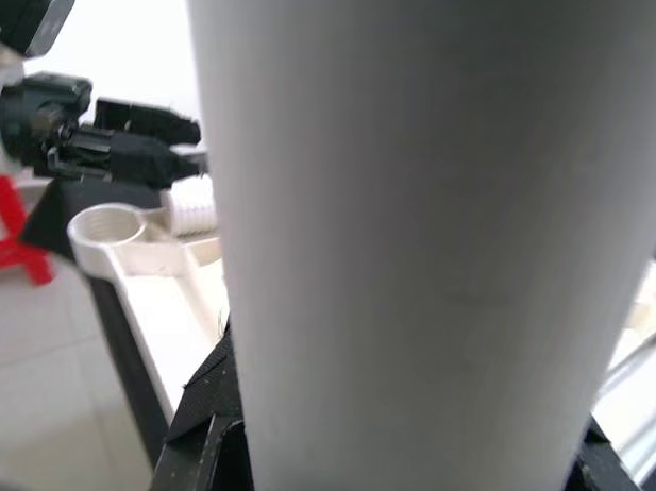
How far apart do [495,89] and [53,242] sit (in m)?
0.41

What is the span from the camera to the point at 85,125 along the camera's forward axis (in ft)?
0.92

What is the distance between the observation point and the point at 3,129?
0.831 feet

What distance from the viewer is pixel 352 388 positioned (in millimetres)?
57

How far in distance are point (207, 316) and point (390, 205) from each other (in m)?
0.28

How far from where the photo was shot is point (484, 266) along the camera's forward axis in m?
0.05

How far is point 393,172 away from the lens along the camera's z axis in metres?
0.05

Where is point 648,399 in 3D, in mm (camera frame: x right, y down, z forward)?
(244, 117, 330)

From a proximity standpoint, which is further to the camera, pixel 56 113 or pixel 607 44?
pixel 56 113

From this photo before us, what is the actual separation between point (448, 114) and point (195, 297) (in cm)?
28.7

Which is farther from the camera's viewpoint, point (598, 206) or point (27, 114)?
point (27, 114)

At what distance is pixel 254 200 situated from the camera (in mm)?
52

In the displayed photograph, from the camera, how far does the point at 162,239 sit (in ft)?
1.08

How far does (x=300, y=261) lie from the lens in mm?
52

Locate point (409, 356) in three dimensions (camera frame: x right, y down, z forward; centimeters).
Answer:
(1.0, 1.3, 5.2)

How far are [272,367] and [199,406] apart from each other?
0.060 feet

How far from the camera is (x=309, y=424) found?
0.06 metres

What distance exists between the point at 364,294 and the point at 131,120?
1.024 feet

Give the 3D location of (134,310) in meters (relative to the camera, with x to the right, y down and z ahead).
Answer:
(-0.130, 0.044, 0.286)
